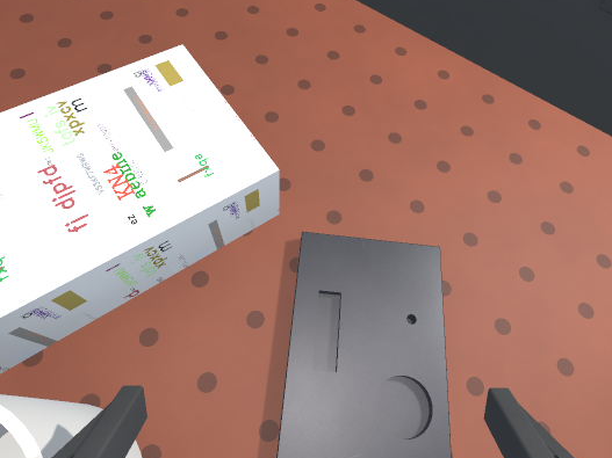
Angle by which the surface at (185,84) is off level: 0 deg
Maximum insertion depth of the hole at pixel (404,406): 0.5 cm
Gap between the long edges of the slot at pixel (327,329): 1.1 cm
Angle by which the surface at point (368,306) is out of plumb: 90 deg
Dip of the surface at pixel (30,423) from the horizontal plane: 89 deg
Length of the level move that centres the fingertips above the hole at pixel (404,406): 4.4 cm
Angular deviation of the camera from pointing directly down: 25 deg
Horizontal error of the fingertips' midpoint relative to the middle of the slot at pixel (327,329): 3.6 cm
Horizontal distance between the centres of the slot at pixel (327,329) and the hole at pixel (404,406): 4.7 cm
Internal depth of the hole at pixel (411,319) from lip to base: 0.8 cm
